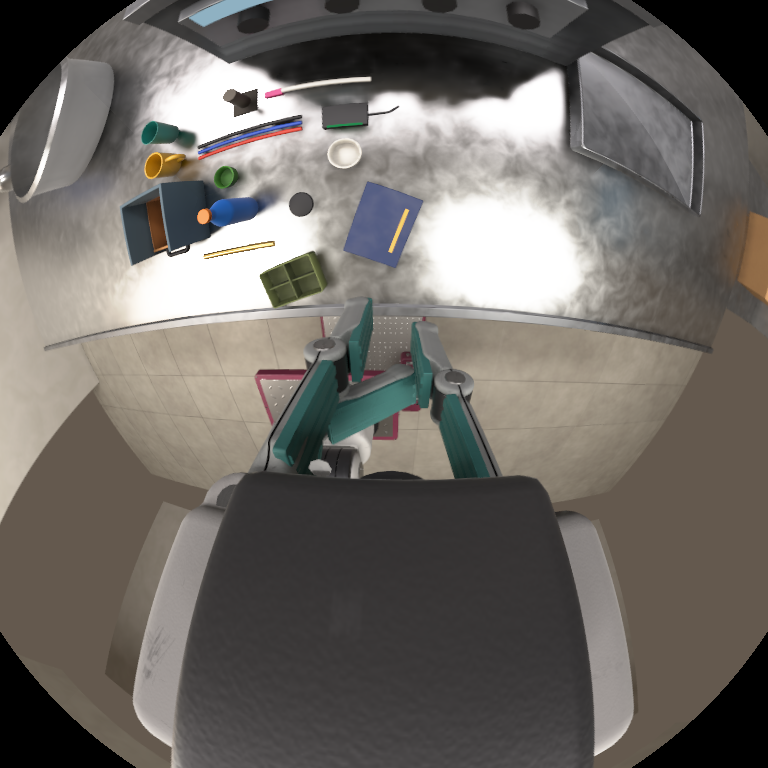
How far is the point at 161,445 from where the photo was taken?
8.630 ft

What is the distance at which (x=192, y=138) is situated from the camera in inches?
13.49

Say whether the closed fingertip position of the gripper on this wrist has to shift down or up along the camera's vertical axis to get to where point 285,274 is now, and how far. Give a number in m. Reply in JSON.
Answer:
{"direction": "up", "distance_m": 0.237}

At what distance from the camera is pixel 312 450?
7.3 centimetres

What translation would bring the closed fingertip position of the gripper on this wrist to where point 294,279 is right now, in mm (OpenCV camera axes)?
(-199, -212, 416)

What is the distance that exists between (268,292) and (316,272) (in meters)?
0.13

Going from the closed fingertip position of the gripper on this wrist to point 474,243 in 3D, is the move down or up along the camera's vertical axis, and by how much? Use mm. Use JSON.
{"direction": "up", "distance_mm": 286}

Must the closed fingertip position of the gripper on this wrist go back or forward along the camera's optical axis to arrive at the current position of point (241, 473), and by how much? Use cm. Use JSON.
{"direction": "back", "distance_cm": 8.2}

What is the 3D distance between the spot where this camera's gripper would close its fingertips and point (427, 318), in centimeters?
151.4

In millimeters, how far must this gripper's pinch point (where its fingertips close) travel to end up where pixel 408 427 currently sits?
2042

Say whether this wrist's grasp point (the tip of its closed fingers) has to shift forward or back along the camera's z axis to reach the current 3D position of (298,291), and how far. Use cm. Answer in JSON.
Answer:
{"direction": "forward", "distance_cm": 44.3}

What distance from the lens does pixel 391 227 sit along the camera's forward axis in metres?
0.50

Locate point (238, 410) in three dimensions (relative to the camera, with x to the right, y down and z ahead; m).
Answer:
(-1.245, 0.227, 2.125)

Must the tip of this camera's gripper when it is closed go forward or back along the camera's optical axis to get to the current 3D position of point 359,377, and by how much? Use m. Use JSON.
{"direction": "back", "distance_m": 0.028}

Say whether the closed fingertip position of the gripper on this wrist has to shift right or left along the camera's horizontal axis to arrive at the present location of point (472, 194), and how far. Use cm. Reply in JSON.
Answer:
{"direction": "right", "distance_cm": 17.7}

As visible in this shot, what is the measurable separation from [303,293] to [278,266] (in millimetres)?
94

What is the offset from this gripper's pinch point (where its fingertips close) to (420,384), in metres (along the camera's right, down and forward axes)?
(0.011, 0.015, -0.023)

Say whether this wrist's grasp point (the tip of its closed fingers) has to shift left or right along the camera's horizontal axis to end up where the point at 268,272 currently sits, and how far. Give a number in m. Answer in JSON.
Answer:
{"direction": "left", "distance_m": 0.273}

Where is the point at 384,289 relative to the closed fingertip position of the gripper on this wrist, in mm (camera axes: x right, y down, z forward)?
(-3, -197, 461)

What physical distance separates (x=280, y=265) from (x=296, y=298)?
0.282ft
